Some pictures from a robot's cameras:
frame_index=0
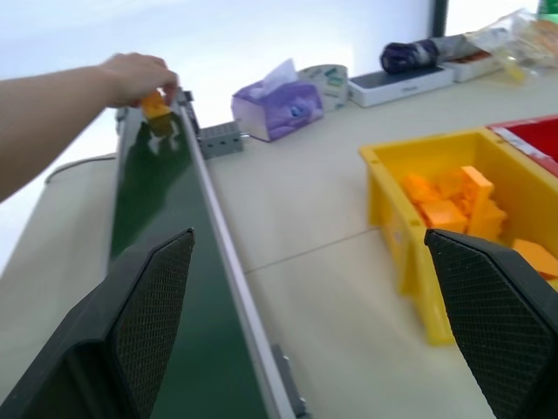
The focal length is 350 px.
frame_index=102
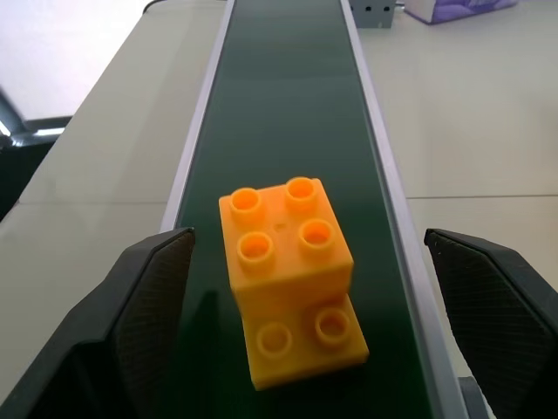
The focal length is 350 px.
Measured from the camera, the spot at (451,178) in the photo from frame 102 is twenty-three centimetres away.
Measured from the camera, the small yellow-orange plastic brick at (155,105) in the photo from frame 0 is fifty centimetres away.
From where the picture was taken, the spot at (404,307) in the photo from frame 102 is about ten centimetres away.
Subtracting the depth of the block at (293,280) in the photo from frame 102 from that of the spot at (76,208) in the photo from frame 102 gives fifteen centimetres.
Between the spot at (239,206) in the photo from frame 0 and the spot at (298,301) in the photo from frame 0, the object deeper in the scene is the spot at (239,206) in the photo from frame 0.
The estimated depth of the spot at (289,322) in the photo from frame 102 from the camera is nine centimetres.
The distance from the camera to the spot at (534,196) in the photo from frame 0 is twenty-five centimetres.
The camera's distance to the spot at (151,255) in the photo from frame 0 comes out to eight centimetres.
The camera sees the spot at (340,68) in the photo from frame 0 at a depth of sixty-one centimetres.
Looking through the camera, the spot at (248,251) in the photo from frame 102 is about eight centimetres away.
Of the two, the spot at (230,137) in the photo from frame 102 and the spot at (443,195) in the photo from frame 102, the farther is the spot at (443,195) in the photo from frame 102.
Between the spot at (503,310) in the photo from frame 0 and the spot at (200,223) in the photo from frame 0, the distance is twenty-two centimetres.
